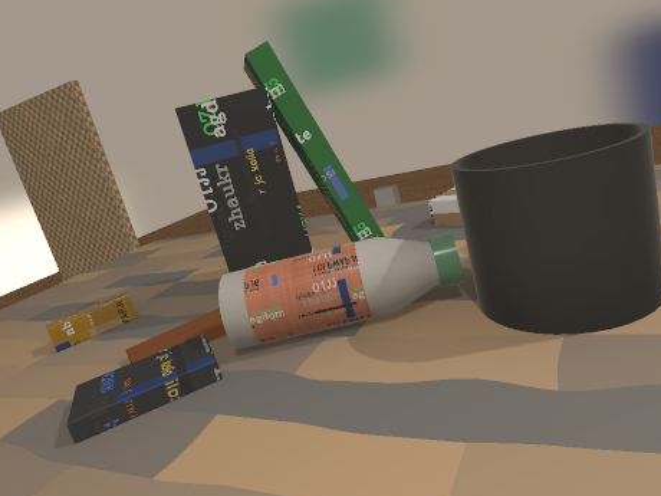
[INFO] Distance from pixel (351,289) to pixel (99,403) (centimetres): 14.0
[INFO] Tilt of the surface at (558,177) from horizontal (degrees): 90
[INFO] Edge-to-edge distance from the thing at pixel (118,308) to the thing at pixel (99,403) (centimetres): 12.0
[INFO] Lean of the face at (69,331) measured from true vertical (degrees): 1
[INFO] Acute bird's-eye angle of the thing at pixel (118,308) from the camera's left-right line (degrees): 35
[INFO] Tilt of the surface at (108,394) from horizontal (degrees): 0
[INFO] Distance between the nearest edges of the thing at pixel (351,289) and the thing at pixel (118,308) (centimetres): 14.2
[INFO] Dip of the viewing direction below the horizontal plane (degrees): 15
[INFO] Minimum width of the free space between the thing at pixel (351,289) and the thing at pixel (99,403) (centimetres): 1.1
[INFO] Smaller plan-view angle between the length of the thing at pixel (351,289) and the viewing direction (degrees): 83
